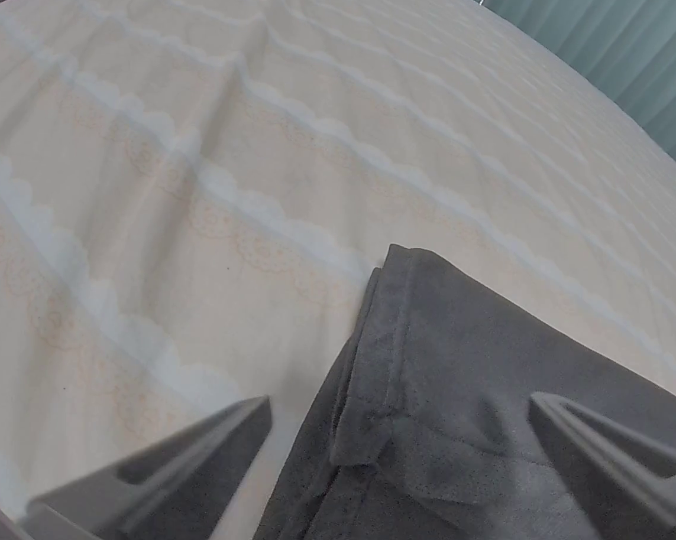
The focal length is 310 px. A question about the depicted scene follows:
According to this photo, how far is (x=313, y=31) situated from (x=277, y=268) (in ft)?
0.805

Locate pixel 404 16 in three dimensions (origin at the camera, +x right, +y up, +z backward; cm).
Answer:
(8.2, 37.0, -35.5)

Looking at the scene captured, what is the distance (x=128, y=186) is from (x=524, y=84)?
0.503m

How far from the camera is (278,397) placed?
10.6 centimetres

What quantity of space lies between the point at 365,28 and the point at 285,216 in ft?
0.917

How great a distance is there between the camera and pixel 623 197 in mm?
282

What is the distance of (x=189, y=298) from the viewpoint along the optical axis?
0.370ft

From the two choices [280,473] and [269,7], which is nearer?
[280,473]

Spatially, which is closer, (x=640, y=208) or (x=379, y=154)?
(x=379, y=154)

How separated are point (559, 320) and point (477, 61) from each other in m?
0.381

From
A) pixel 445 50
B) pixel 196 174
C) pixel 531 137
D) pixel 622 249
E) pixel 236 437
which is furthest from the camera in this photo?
pixel 445 50

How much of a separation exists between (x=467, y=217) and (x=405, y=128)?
0.264 ft

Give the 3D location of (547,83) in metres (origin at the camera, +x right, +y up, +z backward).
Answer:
(0.388, 0.359, -0.435)

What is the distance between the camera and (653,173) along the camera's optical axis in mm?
426

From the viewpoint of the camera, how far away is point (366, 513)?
8.7cm

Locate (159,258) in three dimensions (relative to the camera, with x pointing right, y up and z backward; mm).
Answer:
(-70, 4, -114)

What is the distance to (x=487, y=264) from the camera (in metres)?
0.162

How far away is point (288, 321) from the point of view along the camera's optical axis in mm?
121

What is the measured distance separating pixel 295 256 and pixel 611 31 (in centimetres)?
161.3

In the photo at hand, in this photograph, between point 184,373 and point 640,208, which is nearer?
point 184,373

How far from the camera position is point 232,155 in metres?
0.149

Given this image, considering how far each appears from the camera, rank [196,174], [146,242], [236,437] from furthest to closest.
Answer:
1. [196,174]
2. [146,242]
3. [236,437]

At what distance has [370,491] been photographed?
0.091 metres
